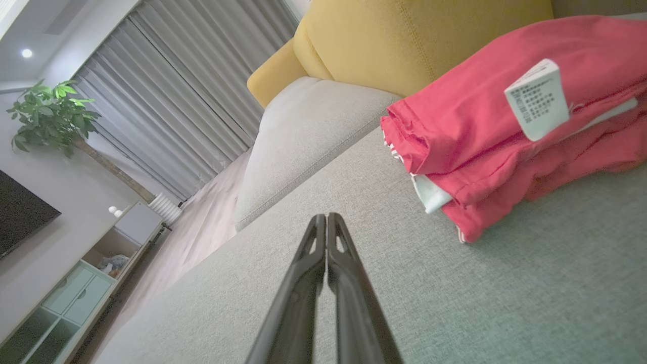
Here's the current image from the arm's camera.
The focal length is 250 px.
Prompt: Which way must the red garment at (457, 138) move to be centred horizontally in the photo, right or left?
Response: Left.

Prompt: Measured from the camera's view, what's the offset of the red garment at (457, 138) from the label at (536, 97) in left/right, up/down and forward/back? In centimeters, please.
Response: Left 3.2 cm, down 1.7 cm, forward 2.5 cm.

